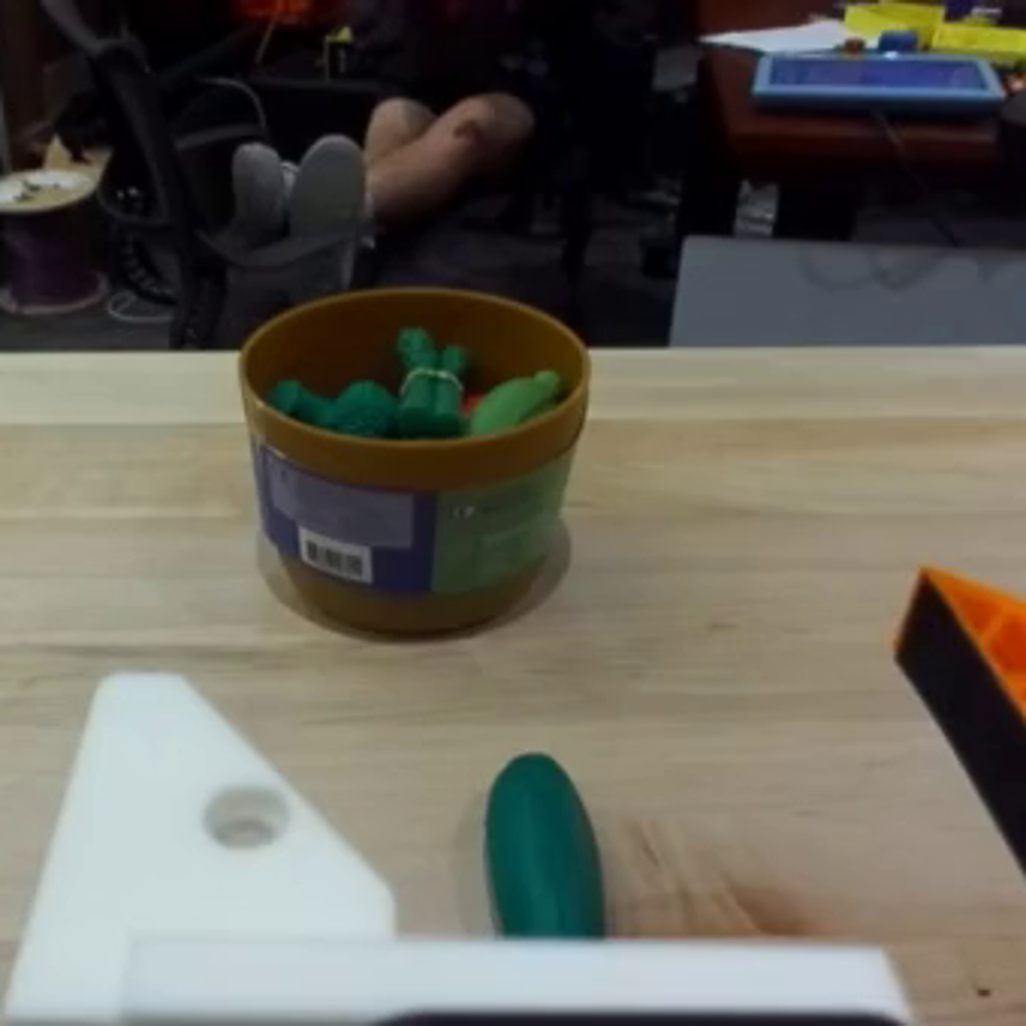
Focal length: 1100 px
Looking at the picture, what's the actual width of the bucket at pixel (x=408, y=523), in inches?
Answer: I'd say 4.8 in.
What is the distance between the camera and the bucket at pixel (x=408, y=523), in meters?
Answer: Close to 0.405 m.
